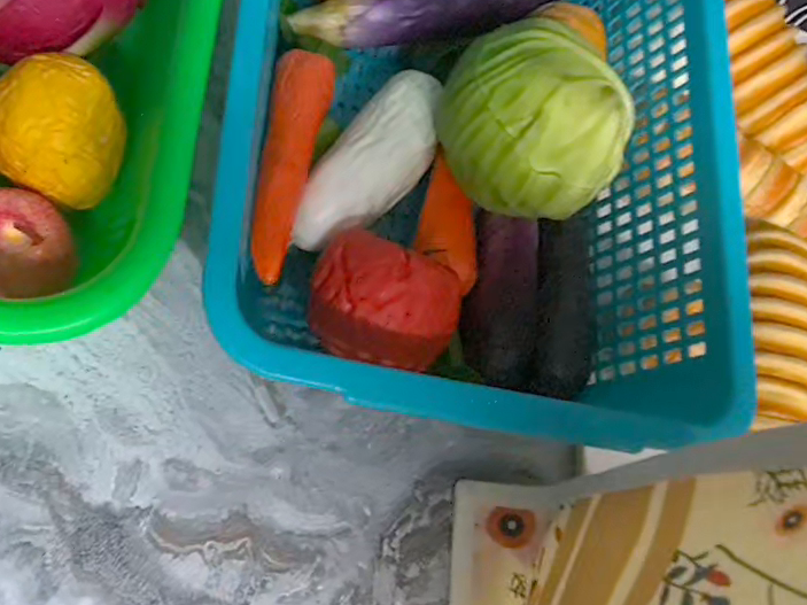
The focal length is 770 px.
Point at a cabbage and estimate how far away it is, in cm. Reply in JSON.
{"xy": [533, 114], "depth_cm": 36.9}
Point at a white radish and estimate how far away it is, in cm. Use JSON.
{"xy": [366, 163], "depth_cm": 40.2}
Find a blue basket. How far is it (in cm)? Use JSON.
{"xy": [688, 60], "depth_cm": 42.6}
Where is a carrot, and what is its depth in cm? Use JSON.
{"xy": [289, 157], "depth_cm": 38.5}
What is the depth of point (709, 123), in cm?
40.4
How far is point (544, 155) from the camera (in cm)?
37.4
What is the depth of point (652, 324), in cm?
41.2
